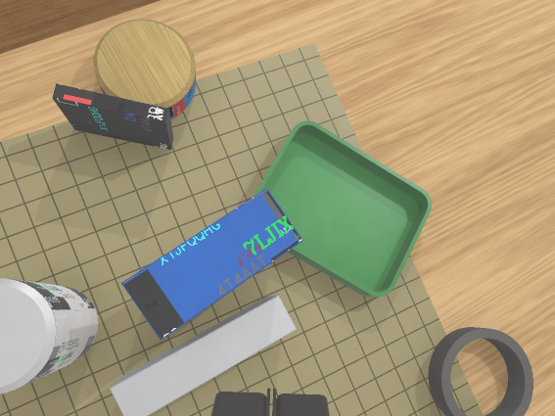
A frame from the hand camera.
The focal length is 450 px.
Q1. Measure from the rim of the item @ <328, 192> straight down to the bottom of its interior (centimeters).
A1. 2.0 centimeters

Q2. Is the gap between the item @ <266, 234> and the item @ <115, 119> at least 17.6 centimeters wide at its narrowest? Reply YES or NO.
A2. NO

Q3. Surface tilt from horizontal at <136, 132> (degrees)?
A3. 90 deg

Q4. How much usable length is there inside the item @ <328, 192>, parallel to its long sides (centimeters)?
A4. 14.4 centimeters

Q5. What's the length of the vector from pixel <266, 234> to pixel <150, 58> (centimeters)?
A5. 21.4 centimeters

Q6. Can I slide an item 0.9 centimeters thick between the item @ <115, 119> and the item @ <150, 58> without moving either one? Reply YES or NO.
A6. NO

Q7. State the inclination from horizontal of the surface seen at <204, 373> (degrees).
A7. 0 deg

